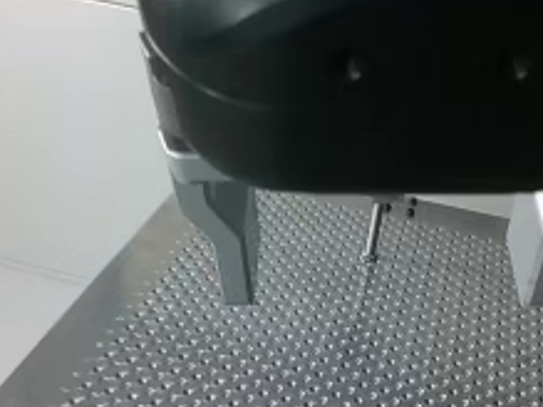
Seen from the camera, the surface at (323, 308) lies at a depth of 74.5 cm.
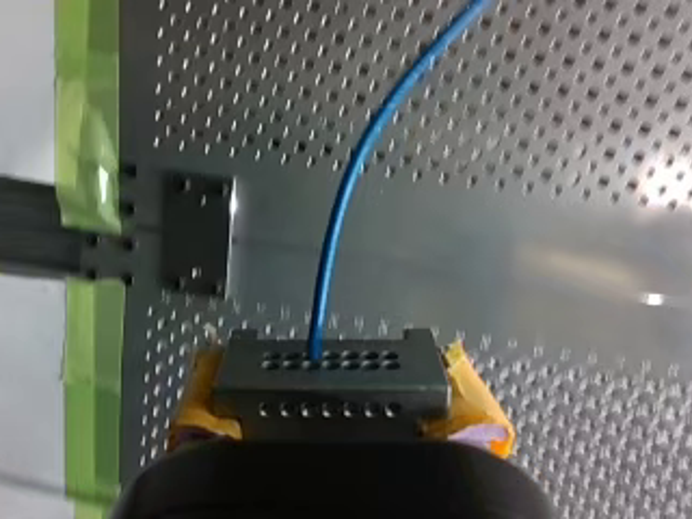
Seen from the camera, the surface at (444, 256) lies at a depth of 49.8 cm.
